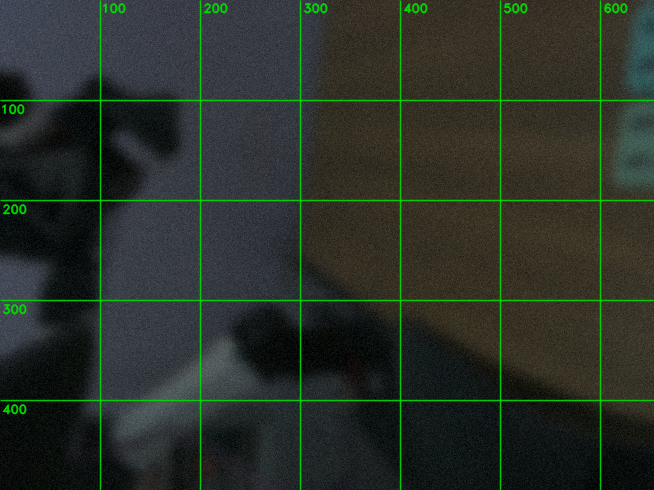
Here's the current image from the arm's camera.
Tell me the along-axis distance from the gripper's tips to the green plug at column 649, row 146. About 0.107 metres
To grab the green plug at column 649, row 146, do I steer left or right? Right
